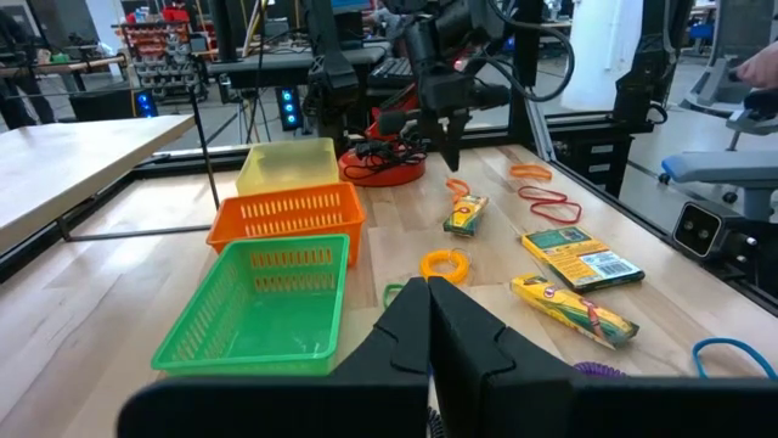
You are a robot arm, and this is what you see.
As seen in the photo, from the gripper the orange tray @ x=311, y=211 is off to the left.
Compared with the green tray @ x=258, y=324, the yellow crayon box @ x=557, y=302 sits to the right in the photo.
With the orange tray @ x=311, y=211 as reference, camera depth of the yellow crayon box @ x=557, y=302: closer.
the on-screen vertical direction for getting the orange tray @ x=311, y=211 to the green tray @ x=258, y=324 is down
